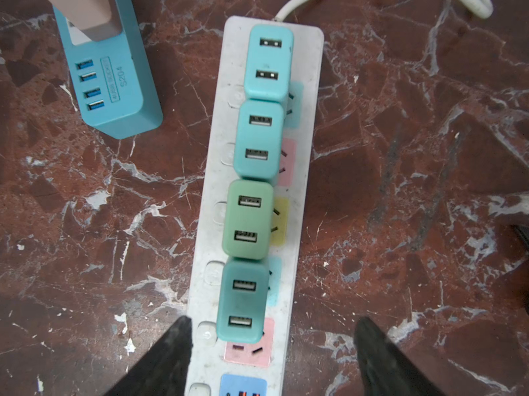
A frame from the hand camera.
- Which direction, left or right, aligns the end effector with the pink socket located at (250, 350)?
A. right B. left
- B
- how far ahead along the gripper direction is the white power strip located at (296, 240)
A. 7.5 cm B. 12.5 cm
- A
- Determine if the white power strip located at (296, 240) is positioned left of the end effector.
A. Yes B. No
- B
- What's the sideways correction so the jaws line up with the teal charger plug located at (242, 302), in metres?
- left: 0.013 m
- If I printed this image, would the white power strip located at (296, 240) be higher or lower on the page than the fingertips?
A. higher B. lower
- A
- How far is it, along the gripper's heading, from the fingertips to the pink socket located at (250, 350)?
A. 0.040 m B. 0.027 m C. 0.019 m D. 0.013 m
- A
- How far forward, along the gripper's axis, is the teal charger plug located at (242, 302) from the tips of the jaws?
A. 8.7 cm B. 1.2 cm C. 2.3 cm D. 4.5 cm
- C
